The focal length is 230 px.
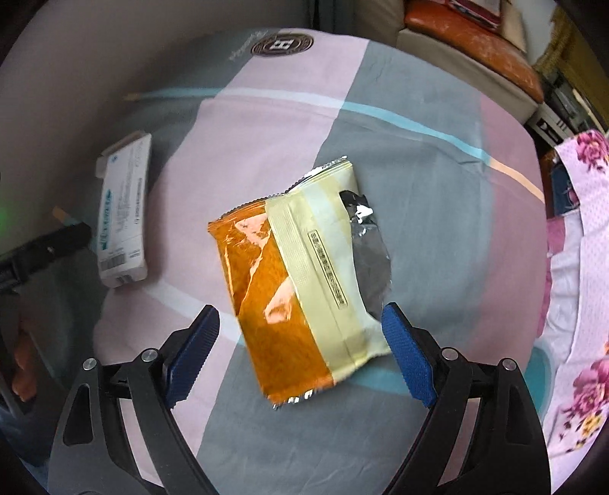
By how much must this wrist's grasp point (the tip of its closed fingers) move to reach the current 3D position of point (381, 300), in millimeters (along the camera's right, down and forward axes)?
(51, -2, 12)

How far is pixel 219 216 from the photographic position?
167 millimetres

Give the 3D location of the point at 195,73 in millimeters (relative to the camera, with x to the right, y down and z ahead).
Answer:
(-141, -230, 225)

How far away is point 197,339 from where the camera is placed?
0.083 meters

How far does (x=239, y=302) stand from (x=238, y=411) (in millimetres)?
82

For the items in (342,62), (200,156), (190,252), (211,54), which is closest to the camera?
(190,252)

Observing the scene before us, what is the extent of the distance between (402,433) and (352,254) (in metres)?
0.138

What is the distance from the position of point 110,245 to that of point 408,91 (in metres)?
0.320

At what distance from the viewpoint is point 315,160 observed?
0.172m

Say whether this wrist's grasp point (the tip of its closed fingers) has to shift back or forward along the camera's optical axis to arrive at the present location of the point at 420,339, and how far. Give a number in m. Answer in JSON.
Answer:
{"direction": "back", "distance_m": 0.051}

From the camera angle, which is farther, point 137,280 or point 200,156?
point 200,156

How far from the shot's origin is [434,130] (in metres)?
0.175

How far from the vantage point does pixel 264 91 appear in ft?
0.654

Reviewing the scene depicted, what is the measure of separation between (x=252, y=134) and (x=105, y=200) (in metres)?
0.152

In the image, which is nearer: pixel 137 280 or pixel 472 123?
pixel 137 280

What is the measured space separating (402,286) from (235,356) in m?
0.121

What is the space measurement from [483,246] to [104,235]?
316mm

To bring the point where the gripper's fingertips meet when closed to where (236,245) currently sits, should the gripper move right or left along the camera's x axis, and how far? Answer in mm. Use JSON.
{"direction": "left", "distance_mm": 39}

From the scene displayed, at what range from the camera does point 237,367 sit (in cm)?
13.8

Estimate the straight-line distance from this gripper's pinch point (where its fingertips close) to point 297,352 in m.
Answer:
0.024

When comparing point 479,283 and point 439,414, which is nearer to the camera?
point 439,414

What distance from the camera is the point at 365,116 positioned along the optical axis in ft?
0.596

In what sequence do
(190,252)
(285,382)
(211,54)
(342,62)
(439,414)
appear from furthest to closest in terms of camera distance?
(211,54), (342,62), (190,252), (285,382), (439,414)

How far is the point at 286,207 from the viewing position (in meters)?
0.134

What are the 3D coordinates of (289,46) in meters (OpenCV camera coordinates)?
(-0.015, -0.262, 0.225)

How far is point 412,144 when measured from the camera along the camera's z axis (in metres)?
0.172

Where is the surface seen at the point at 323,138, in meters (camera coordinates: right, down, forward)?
(0.018, -0.088, 0.177)
